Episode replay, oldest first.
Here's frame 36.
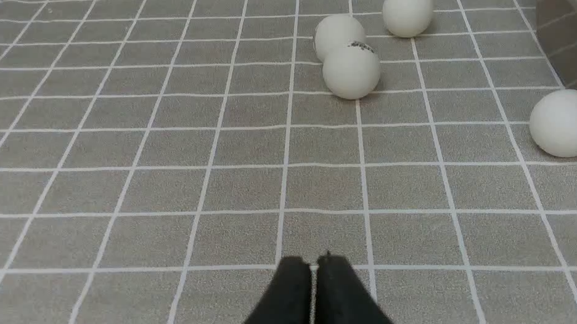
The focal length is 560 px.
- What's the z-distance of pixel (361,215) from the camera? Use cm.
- 31.5 cm.
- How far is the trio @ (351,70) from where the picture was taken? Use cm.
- 38.7 cm.
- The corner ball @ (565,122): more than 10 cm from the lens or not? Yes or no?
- Yes.
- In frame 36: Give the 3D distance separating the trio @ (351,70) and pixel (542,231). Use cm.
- 16.2 cm.
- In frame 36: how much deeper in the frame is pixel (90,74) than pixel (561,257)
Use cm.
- 14.1 cm.
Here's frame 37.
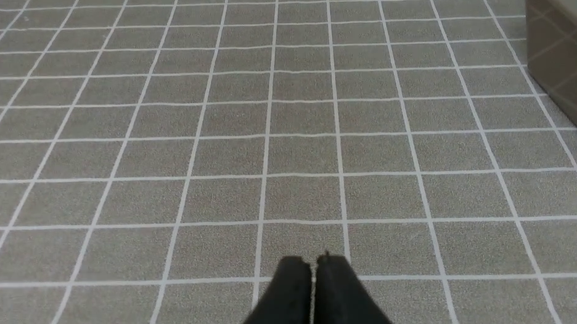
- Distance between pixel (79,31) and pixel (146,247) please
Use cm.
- 26.6 cm.
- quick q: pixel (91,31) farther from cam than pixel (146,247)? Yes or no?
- Yes.
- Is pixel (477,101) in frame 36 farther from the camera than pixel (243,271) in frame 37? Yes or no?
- Yes.
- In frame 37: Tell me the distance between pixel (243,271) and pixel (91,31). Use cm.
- 30.1 cm.
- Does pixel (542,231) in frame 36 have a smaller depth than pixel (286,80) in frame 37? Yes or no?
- Yes.
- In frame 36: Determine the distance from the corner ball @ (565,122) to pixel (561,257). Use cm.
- 8.7 cm.
